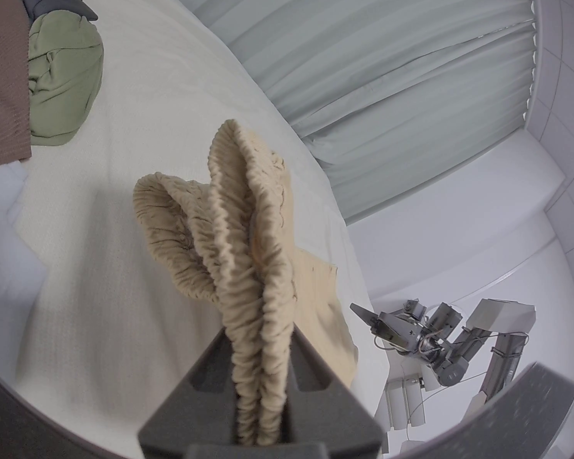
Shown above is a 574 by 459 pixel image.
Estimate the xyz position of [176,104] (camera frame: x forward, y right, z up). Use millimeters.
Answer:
(218, -148, 173)

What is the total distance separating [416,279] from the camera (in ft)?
6.223

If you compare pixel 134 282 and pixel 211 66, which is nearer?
pixel 134 282

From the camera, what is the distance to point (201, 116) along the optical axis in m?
0.265

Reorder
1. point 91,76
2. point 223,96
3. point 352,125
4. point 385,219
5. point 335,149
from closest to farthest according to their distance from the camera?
point 91,76 → point 223,96 → point 352,125 → point 335,149 → point 385,219

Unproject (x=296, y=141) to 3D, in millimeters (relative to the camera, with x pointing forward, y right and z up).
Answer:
(1038, 60, 480)

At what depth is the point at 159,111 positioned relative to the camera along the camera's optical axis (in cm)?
18.3

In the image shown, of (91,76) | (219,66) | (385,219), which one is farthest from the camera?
(385,219)

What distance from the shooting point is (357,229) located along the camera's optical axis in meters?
2.205

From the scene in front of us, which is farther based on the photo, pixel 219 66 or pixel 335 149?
pixel 335 149

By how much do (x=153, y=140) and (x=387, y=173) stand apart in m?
1.889

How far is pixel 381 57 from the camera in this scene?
87.3cm

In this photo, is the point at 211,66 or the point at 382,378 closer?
the point at 211,66

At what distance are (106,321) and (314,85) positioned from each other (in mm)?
1314

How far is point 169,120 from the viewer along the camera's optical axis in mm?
197

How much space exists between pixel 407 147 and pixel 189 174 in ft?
5.822

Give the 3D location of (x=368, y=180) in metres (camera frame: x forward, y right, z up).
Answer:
(1.736, 0.745, 0.428)

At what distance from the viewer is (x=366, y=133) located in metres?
1.309

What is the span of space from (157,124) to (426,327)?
21.88 inches

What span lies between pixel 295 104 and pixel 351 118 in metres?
0.394

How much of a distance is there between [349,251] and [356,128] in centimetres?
85.0

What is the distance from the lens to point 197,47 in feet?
1.202

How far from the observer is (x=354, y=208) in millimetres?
2067
